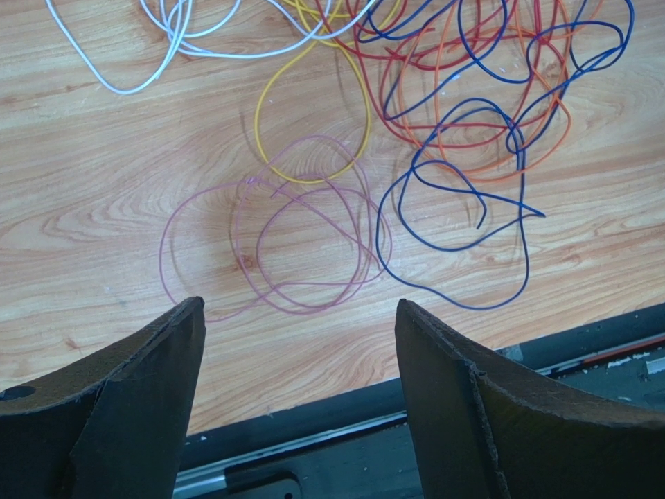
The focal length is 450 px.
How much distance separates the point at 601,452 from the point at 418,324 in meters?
0.071

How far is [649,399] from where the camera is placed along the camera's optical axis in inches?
15.87

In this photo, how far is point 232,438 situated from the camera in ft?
1.092

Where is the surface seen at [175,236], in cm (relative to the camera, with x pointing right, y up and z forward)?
(-10.8, 0.9, 30.0)

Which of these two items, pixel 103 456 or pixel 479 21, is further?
pixel 479 21

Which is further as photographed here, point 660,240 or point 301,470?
point 660,240

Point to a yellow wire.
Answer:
[257, 118]

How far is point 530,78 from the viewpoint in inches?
13.41

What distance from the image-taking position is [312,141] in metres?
0.312

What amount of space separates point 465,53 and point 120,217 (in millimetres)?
267

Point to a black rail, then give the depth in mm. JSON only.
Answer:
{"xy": [477, 364], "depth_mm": 92}

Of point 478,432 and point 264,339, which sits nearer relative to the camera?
point 478,432

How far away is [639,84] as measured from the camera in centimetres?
36.2

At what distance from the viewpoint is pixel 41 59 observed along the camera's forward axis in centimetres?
26.8

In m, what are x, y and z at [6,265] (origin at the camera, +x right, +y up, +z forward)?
(-0.214, -0.011, 0.279)

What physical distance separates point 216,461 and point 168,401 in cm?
26.8

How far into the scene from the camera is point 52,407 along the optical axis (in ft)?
0.193

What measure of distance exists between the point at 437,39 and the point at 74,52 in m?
0.242

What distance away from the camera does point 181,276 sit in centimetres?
30.5

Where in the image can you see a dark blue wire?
(466, 198)
